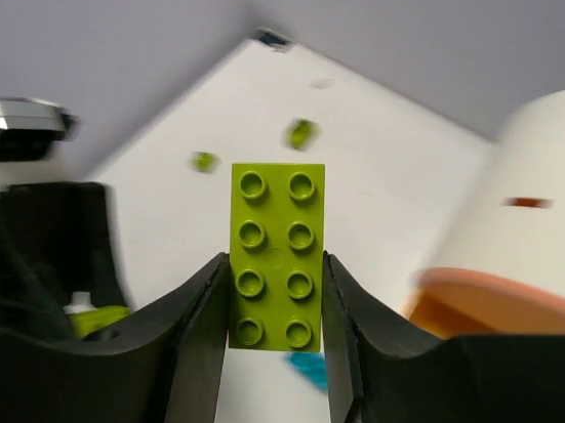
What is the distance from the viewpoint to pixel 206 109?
847mm

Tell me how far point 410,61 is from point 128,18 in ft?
1.791

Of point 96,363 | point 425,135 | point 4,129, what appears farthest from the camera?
point 425,135

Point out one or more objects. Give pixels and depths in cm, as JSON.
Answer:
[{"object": "long lime brick", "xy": [277, 256], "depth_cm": 13.4}]

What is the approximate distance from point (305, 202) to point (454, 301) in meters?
0.193

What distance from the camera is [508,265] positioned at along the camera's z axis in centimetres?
22.6

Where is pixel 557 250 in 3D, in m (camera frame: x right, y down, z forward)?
(0.152, 0.022, 0.216)

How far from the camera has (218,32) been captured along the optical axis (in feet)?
2.931

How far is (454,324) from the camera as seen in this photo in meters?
0.353

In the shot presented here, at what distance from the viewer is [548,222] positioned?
22.7 centimetres

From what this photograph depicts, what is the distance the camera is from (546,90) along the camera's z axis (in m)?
0.417

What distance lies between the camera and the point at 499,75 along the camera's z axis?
0.456 metres

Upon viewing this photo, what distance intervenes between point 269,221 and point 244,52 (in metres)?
0.848

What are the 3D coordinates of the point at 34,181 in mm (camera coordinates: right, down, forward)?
(-183, -22, 300)

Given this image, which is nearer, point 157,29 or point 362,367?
point 362,367

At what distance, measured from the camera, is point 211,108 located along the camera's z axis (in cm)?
83.9

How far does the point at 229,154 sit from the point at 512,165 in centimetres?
54.2

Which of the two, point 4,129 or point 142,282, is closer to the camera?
point 4,129
